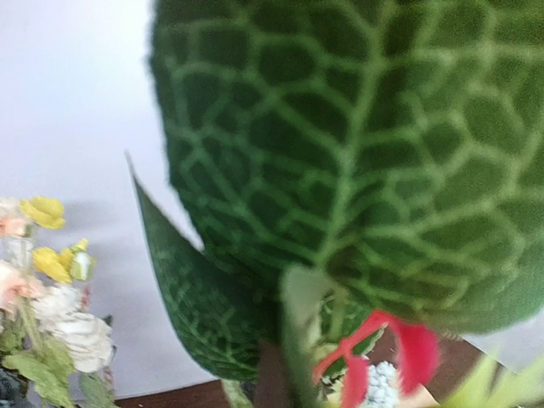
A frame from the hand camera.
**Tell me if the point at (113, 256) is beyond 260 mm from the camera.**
Yes

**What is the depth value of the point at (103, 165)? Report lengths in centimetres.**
44.3 cm

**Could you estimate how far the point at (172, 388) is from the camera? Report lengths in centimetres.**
60.0 cm

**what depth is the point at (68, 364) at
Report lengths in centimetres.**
21.6 cm

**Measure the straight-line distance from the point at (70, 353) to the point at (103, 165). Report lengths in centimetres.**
33.9 cm

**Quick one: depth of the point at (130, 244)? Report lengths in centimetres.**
49.9 cm

